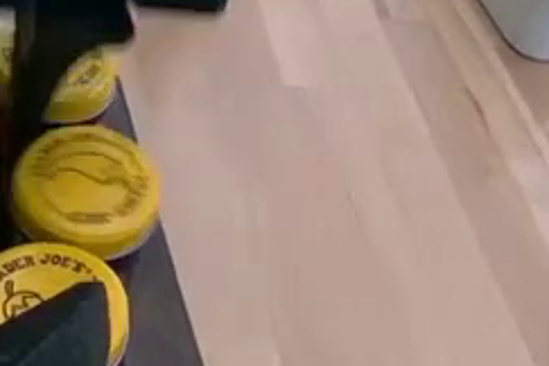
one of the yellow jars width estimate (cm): 4.9
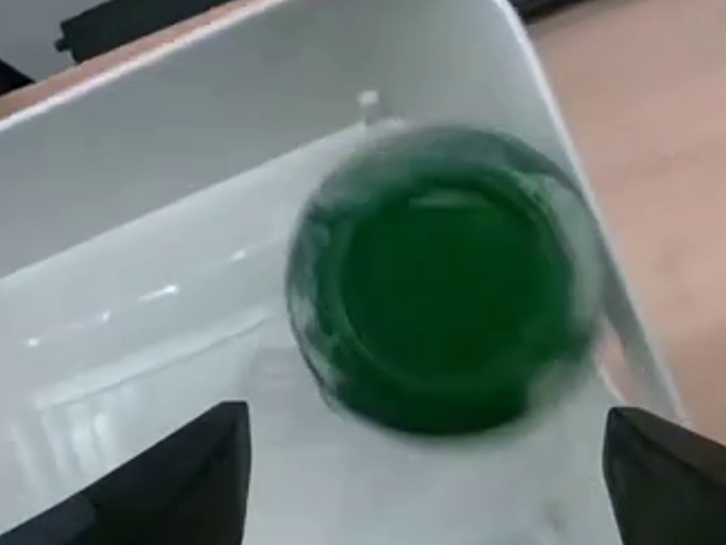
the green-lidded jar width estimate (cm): 4.6
